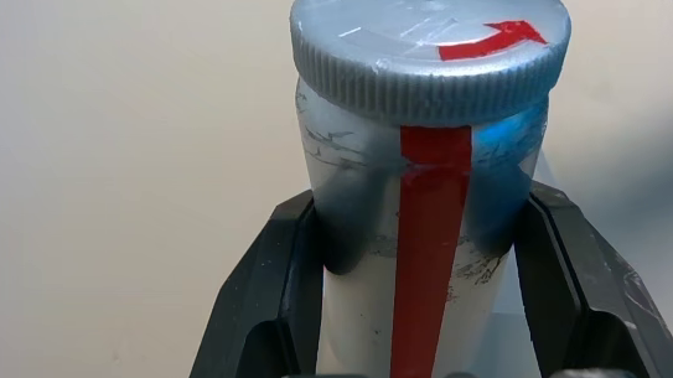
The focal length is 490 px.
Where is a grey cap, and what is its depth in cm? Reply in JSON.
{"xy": [407, 39], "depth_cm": 8.3}
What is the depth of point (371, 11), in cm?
9.0
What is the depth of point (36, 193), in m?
0.30
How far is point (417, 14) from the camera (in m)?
0.09
